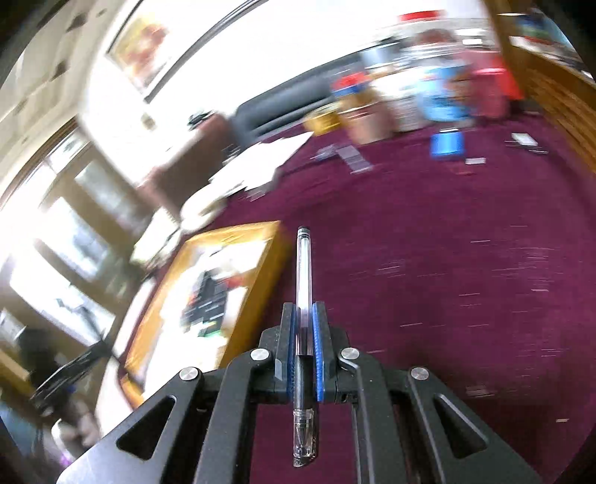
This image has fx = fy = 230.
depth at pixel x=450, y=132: 29.8 centimetres
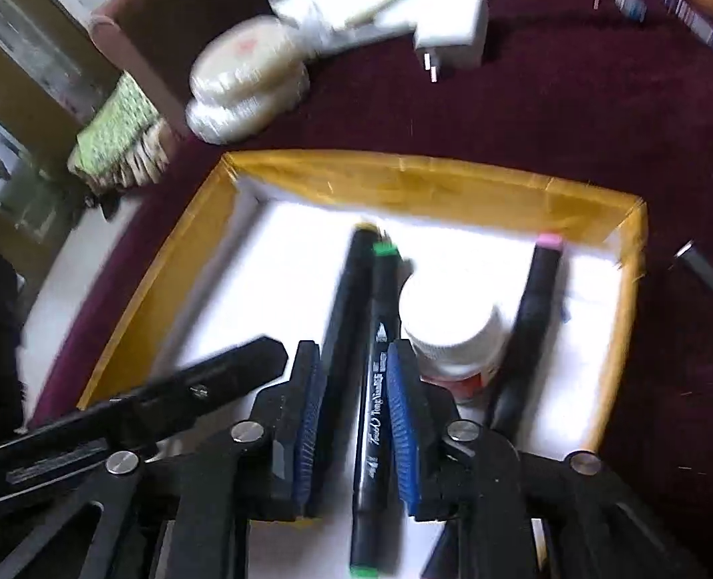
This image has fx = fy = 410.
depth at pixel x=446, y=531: 12.6 centimetres
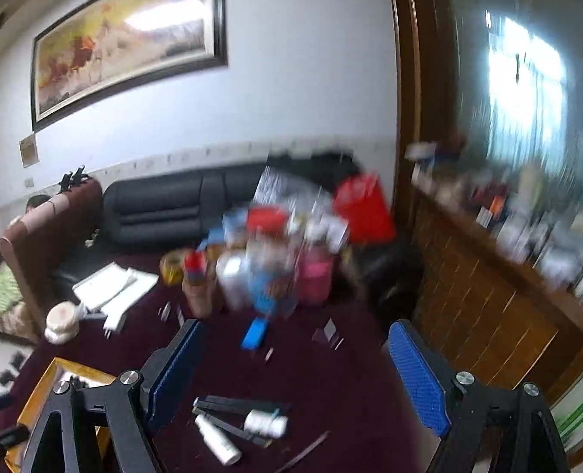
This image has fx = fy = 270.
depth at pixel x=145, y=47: 125.6 centimetres
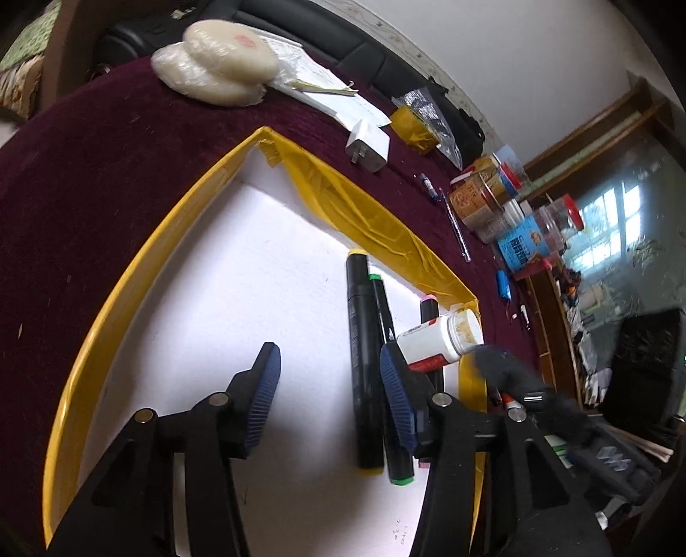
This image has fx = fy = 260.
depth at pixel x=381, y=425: 13.1 centimetres
